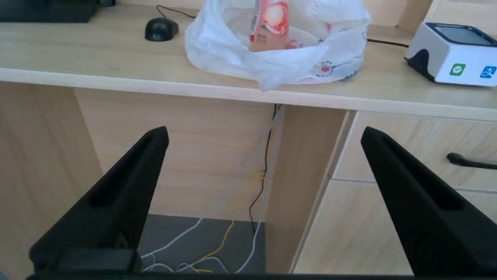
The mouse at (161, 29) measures 5.9 centimetres across.
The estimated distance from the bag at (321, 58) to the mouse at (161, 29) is 30.7 centimetres.
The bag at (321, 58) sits 30.8 centimetres from the camera.
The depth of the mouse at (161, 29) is 45.7 centimetres.
